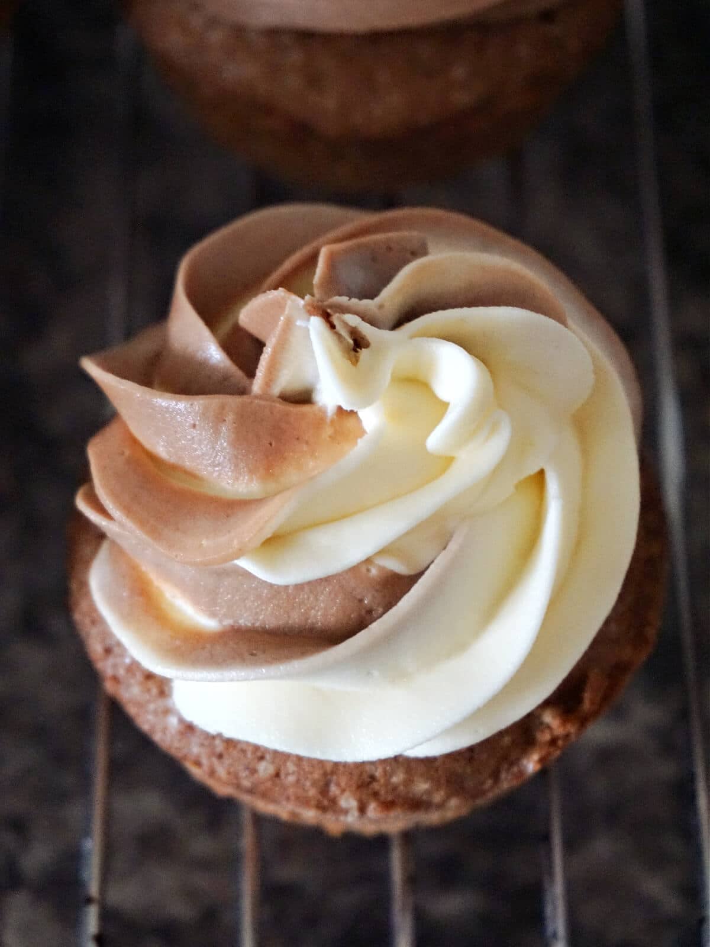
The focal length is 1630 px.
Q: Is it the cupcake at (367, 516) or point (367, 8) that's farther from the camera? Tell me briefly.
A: Of the pair the cupcake at (367, 516) and point (367, 8), the one farther out is point (367, 8).
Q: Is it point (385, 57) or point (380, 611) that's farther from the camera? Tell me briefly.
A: Of the pair point (385, 57) and point (380, 611), the one farther out is point (385, 57).
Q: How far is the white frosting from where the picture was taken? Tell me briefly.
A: In camera coordinates, the white frosting has a depth of 6.9 inches.
